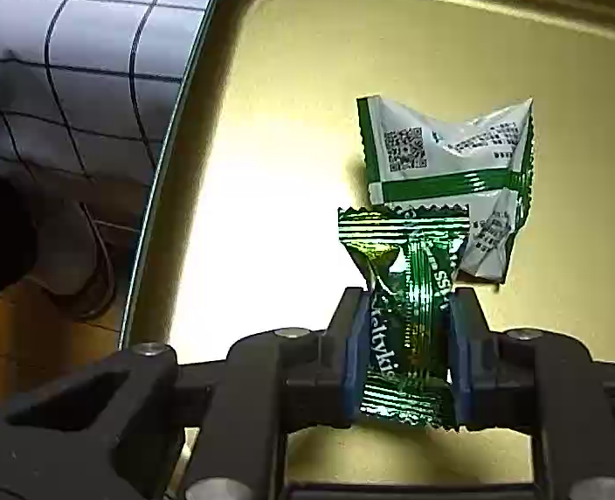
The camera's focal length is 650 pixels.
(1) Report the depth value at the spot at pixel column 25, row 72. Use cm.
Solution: about 25.4 cm
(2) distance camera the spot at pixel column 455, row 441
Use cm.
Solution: about 19.3 cm
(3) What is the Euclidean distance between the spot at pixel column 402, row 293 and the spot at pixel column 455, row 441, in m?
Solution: about 0.073 m
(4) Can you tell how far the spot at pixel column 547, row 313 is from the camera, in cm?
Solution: about 20.5 cm
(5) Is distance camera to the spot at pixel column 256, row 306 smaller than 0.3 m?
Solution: yes
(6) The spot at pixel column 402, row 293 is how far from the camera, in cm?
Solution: about 14.6 cm
